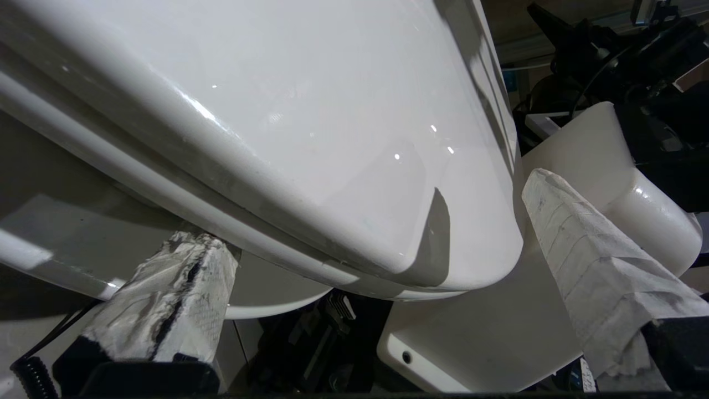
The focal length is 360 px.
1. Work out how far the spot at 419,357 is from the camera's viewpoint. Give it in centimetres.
about 35.1 centimetres
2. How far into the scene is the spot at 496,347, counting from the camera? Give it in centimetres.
about 31.4 centimetres
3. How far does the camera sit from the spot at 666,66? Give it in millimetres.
about 499 millimetres
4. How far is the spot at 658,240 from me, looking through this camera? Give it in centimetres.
about 21.7 centimetres
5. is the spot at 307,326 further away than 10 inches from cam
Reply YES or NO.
YES
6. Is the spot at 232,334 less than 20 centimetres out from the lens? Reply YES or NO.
NO
